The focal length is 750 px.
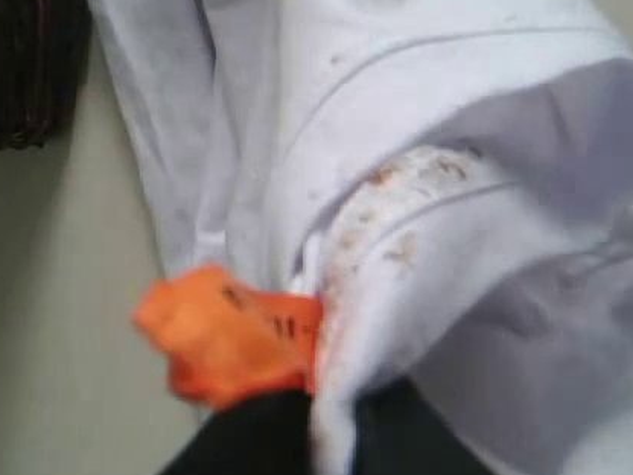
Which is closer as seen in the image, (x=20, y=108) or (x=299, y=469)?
(x=299, y=469)

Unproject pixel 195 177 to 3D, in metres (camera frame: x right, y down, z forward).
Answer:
(-0.058, -0.029, 0.356)

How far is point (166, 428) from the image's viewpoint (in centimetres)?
40.9

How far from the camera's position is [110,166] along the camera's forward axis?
1.368ft

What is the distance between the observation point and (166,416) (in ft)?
1.341

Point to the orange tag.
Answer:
(230,335)

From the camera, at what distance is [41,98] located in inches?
15.65

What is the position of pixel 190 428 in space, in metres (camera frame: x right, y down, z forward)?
(-0.065, 0.099, 0.403)

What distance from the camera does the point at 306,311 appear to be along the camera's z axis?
0.106m

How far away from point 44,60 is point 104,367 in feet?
0.560

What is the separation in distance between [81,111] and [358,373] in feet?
1.206

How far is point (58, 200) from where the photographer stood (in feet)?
1.425

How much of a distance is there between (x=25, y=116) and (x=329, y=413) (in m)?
0.350

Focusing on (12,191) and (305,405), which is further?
(12,191)

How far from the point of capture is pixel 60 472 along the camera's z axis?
444 millimetres

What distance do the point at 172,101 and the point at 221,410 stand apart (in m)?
0.288

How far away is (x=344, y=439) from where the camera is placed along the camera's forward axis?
0.086 m

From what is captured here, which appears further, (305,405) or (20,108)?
(20,108)
